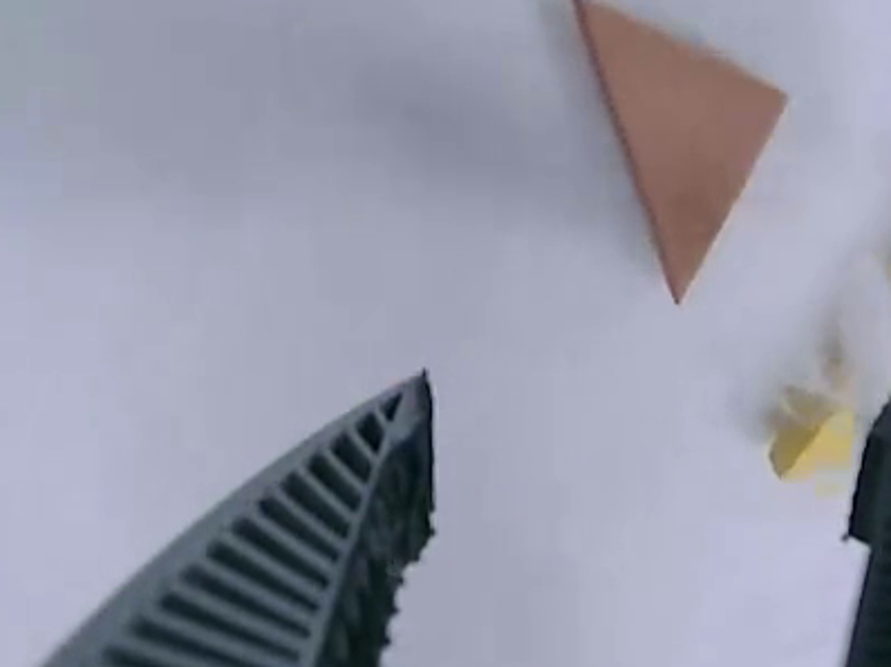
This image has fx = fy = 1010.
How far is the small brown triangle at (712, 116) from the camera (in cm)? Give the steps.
Actual size: about 2.4 cm
Opposite edges: (623, 147), (782, 93)
Size in the image = sqrt((782 - 623)^2 + (147 - 93)^2) = 168 px
Distance from the camera = focal length * actual size / size in the image = 1010 * 2.4 / 168 = 14.4 cm
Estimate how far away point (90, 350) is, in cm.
16.2
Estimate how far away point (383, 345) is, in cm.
16.0
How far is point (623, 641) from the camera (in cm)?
17.7
